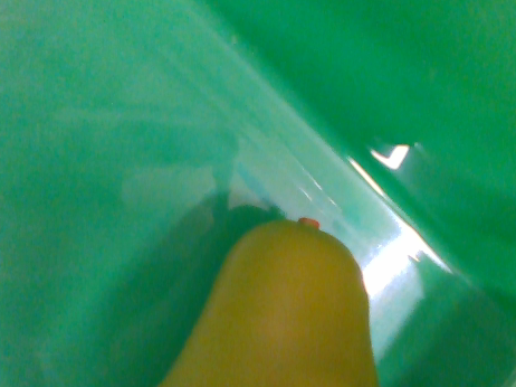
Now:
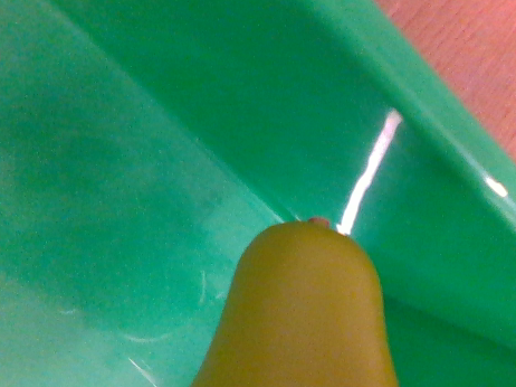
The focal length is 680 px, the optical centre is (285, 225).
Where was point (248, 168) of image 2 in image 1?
[326, 89]
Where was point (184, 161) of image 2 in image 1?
[215, 81]
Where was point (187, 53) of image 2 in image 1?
out of view
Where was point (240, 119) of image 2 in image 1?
out of view
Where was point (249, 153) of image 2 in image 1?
[335, 56]
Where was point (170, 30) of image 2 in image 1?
out of view
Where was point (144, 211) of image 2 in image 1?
[148, 165]
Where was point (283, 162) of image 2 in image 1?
[408, 62]
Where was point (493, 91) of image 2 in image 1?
out of view
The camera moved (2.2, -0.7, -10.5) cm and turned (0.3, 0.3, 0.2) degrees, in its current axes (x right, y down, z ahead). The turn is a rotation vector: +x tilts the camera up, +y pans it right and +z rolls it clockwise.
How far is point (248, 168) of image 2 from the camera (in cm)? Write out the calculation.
Same point in image 1: (326, 89)
Lens distortion: small
Without the rotation = (326, 89) rotated by (-0.3, -0.3, -0.2) degrees = (322, 93)
Disparity in y = 93 - 168 = -75 px
Pixels from centre = 93 - 225 = -132 px
Depth = (focal length * move down - pixels from centre * move ahead) / disparity = (680 * (-0.7) - (-132) * (-10.5)) / (-75) = (-476 - 1386) / (-75) = -1862 / (-75) = 24.8 cm
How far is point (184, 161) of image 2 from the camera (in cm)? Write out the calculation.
Same point in image 1: (215, 81)
Lens distortion: small
Without the rotation = (215, 81) rotated by (-0.3, -0.3, -0.2) degrees = (211, 85)
Disparity in y = 85 - 161 = -76 px
Pixels from centre = 85 - 225 = -140 px
Depth = (focal length * move down - pixels from centre * move ahead) / disparity = (680 * (-0.7) - (-140) * (-10.5)) / (-76) = (-476 - 1470) / (-76) = -1946 / (-76) = 25.6 cm
